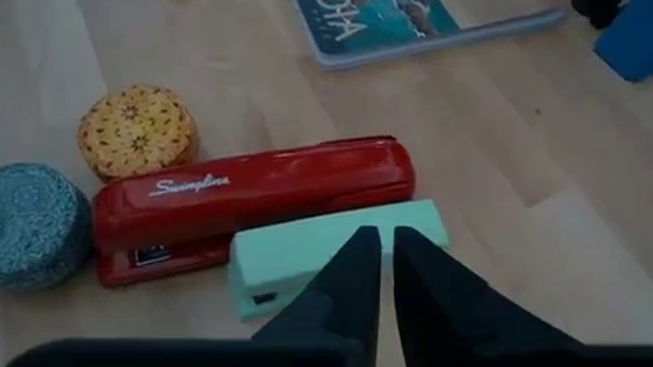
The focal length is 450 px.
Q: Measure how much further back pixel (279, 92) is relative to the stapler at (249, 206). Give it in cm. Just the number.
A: 9.1
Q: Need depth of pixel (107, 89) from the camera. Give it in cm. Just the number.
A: 31.5
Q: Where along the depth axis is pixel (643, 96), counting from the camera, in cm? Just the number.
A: 34.9
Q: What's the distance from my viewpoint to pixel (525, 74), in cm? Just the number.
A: 35.0
